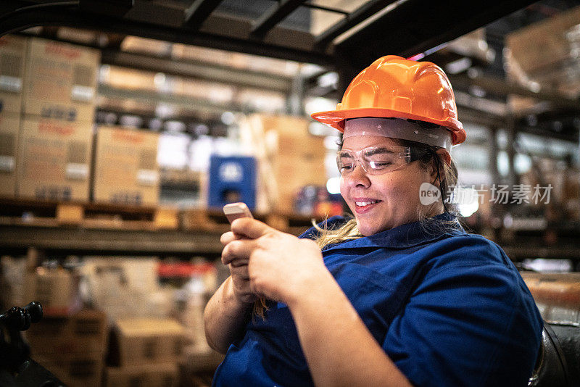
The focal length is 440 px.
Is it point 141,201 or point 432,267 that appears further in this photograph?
point 141,201

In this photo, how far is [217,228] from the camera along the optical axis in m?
4.05

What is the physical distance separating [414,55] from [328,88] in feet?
11.4

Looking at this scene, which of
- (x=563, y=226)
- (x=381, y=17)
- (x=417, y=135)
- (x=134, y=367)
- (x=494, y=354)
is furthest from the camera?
(x=563, y=226)

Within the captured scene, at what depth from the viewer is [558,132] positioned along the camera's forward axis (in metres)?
7.05

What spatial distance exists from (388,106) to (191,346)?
402 centimetres

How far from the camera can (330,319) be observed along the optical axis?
1.04 meters

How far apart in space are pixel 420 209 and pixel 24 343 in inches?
60.1

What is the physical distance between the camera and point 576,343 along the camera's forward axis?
1.57 meters

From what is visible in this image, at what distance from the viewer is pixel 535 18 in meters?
10.7

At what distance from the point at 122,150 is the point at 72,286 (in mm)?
1211

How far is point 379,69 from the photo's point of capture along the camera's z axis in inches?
63.5

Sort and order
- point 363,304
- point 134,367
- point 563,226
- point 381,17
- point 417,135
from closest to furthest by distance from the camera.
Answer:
point 363,304, point 417,135, point 381,17, point 134,367, point 563,226

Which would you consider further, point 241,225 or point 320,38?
point 320,38

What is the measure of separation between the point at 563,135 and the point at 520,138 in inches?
47.6

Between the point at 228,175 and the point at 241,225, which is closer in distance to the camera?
the point at 241,225

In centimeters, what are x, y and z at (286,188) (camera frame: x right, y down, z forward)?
(-3, -5, 443)

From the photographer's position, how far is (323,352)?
1031mm

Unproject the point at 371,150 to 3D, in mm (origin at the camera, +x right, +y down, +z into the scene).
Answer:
(275, -145, 1493)

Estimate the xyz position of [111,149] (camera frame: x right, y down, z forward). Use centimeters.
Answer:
(-155, -38, 384)

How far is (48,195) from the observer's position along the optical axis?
11.6ft

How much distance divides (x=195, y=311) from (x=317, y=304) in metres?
4.69

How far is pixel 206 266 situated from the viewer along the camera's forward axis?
10656 mm
